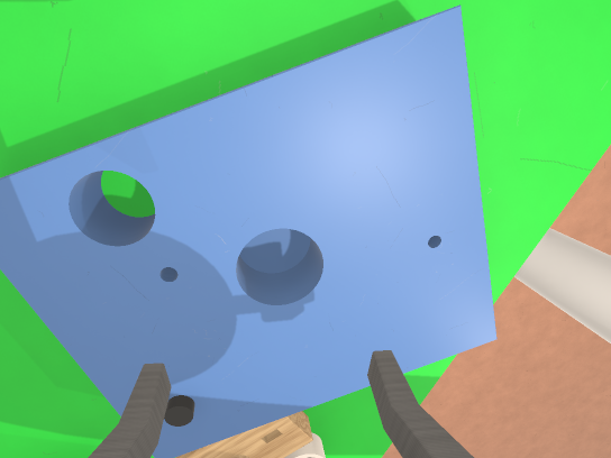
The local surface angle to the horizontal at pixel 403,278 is 0 degrees.
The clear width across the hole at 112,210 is 0.034 m.
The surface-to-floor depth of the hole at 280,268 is 0.030 m.
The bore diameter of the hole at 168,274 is 0.008 m.
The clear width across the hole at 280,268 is 0.043 m.
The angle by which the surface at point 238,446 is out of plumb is 90 degrees.
